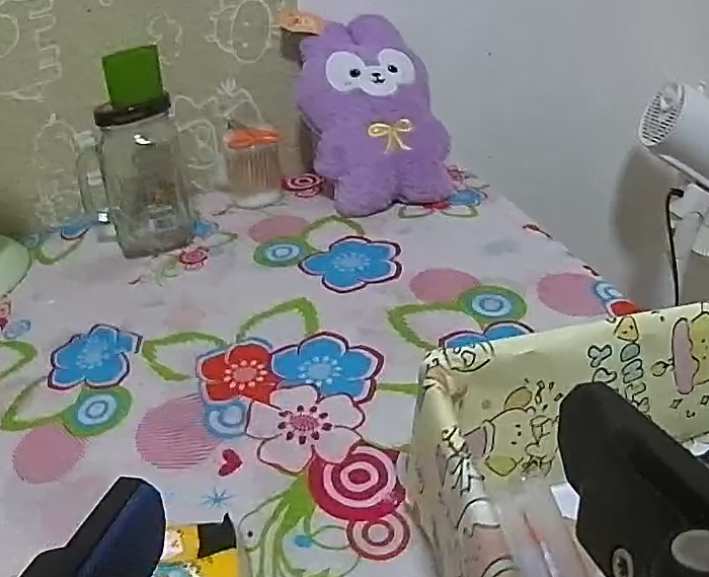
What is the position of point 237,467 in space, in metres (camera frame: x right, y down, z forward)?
(-0.065, 0.097, 0.326)

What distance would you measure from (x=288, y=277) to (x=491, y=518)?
1.177 ft

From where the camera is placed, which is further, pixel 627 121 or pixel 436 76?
pixel 627 121

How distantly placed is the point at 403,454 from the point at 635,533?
255mm

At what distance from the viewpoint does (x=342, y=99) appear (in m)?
0.587

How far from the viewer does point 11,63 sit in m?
0.567

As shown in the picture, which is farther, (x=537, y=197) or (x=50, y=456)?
(x=537, y=197)

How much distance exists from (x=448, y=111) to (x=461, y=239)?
0.858 ft

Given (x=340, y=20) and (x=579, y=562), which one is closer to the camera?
(x=579, y=562)

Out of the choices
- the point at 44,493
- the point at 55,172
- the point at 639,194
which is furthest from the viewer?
the point at 639,194

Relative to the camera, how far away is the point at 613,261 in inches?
36.09

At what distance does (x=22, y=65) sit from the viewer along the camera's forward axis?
1.875 feet

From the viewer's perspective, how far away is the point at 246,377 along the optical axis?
0.394 metres

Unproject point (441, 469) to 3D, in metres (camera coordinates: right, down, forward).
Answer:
(0.028, 0.060, 0.200)

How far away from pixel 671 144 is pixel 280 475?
0.602 m

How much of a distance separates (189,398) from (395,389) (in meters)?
0.129

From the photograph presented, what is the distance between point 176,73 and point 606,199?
24.17 inches

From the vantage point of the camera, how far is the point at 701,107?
0.632 m

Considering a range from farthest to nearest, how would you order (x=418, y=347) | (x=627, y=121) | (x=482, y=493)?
(x=627, y=121), (x=418, y=347), (x=482, y=493)

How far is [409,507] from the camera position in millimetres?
292

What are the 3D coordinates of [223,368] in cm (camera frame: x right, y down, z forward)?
(-8.7, 5.2, 40.3)

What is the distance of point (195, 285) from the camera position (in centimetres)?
50.6

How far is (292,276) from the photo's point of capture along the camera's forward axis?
19.84 inches
